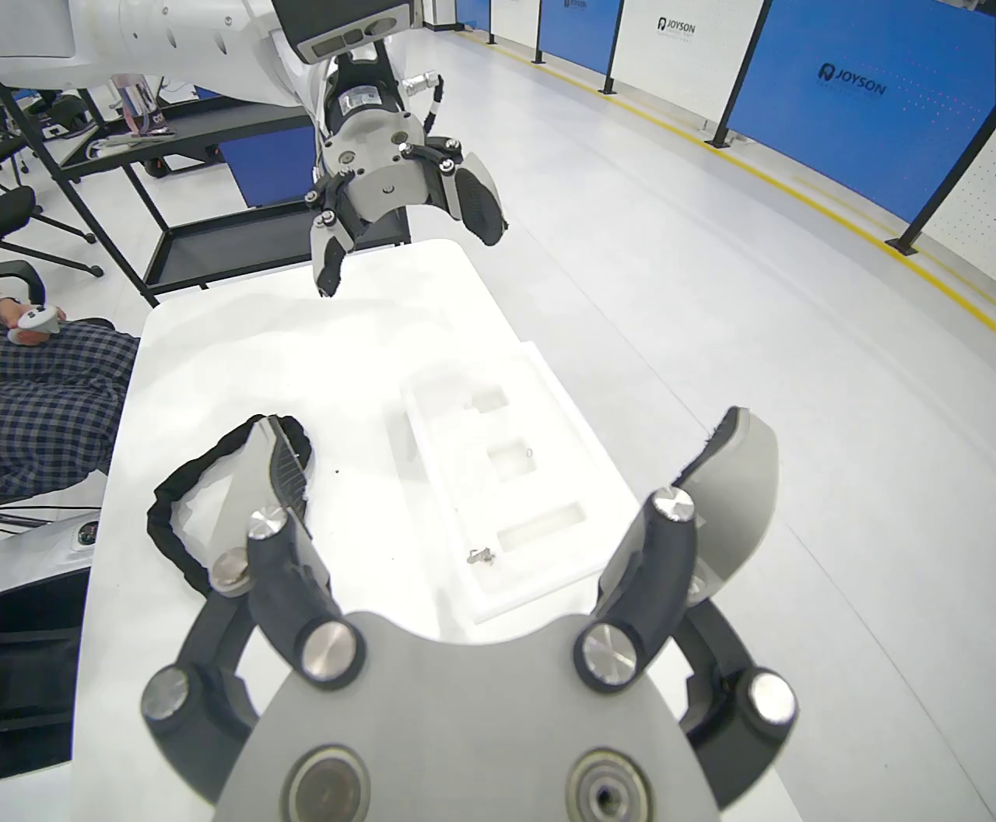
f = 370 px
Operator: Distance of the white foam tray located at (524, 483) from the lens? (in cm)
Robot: 42.0 cm
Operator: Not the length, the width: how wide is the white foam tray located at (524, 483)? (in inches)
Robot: 7.9 in
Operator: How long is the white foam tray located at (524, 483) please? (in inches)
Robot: 11.5 in
